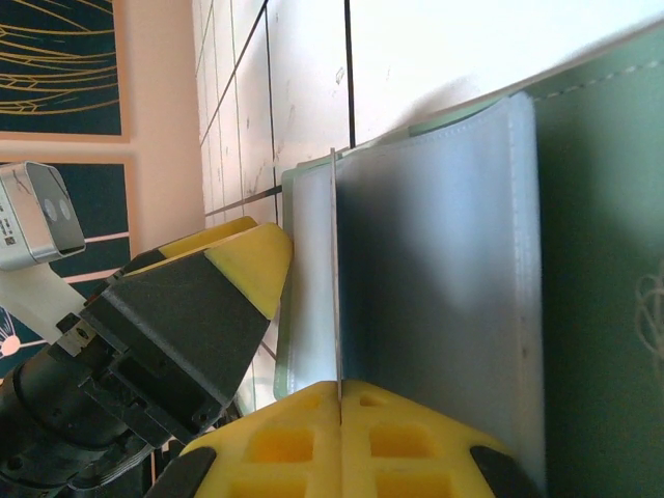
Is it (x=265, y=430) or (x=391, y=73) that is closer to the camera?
(x=265, y=430)

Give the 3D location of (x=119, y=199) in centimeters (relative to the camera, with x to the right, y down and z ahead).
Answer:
(-32.2, -8.2, 62.0)

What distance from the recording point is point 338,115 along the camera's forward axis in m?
0.142

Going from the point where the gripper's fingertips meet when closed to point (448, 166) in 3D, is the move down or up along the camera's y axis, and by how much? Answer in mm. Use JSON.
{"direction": "up", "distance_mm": 51}

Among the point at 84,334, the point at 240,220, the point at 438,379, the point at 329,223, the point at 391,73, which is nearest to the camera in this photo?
the point at 438,379

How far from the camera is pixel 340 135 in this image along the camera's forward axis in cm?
14.1

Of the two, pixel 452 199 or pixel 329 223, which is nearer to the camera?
pixel 452 199

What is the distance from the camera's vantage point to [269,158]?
0.769ft

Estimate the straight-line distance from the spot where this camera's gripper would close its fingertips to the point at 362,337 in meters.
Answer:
0.026

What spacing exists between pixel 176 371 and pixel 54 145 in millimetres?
596

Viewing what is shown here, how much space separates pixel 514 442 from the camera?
6.5cm

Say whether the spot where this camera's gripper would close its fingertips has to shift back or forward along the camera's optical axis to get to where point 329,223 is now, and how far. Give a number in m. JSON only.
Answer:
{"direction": "forward", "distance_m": 0.042}

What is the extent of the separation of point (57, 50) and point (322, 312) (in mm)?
665

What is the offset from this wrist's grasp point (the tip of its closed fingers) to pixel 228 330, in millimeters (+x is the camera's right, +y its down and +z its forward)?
(-39, -7, 54)

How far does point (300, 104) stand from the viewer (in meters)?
0.178

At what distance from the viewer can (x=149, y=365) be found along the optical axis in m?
0.143

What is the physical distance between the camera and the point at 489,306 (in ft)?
0.229

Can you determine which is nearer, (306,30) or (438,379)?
(438,379)

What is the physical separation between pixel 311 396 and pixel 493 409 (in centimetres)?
3.4

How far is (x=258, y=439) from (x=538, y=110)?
0.233 ft

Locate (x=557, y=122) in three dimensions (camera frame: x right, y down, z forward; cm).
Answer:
(3.4, -2.0, 6.2)

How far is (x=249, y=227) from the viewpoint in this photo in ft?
0.842

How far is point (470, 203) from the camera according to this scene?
0.073 m

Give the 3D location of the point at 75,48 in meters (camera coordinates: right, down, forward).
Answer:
(-0.373, -0.298, 0.590)

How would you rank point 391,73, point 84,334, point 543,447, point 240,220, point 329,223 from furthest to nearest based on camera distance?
point 240,220 > point 84,334 > point 329,223 > point 391,73 > point 543,447

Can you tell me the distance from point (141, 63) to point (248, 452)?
27.37 inches
